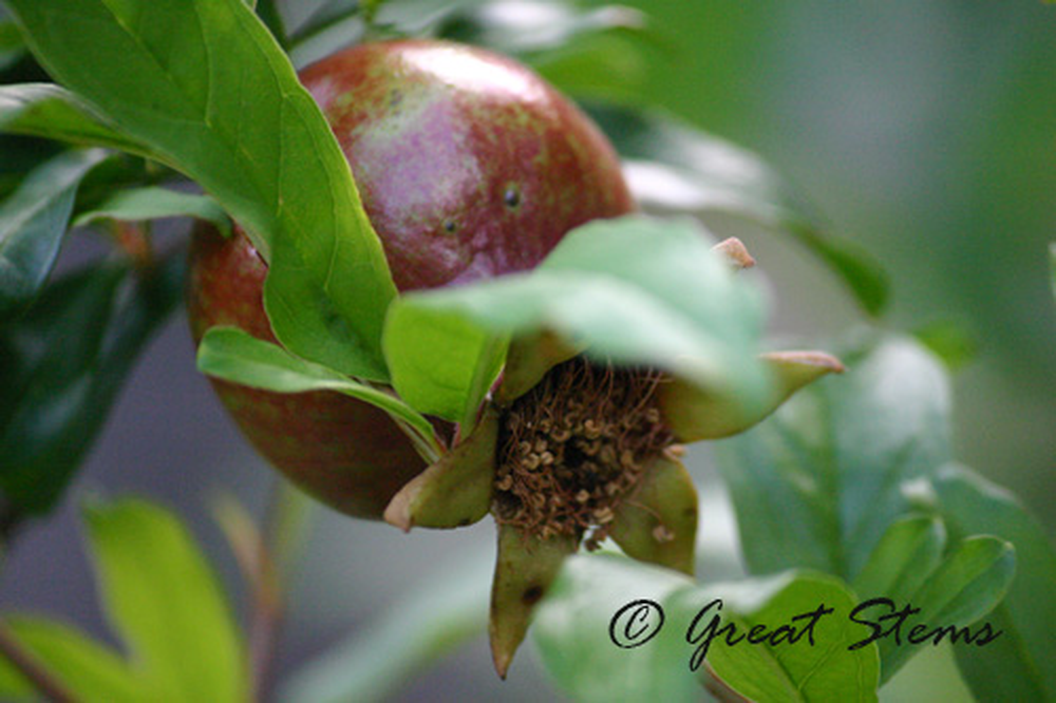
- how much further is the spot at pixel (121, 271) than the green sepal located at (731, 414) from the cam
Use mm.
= 71
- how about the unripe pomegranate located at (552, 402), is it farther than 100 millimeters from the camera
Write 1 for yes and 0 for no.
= 1
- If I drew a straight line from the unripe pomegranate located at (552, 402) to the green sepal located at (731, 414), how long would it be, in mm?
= 26
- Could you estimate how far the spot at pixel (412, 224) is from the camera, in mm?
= 223
